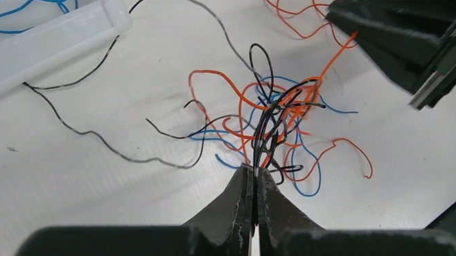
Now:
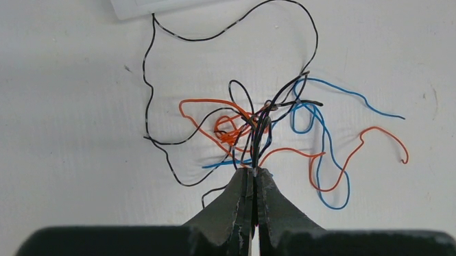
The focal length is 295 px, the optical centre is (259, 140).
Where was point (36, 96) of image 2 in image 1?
out of view
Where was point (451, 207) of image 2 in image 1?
[390, 167]
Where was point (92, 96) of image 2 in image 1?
out of view
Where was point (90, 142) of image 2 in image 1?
out of view
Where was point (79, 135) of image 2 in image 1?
out of view
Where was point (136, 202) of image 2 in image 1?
out of view
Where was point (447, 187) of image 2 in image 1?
[380, 151]
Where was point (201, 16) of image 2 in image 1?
[78, 72]
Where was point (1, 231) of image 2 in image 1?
out of view
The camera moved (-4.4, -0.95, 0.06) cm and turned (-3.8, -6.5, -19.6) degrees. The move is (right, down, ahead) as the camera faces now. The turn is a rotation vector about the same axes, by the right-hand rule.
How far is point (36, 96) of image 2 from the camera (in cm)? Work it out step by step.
In image 1: out of view, so can't triangulate
Estimated depth ≈ 22.3 cm
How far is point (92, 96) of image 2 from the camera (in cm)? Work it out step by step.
In image 1: out of view, so can't triangulate
Estimated depth ≈ 23.4 cm
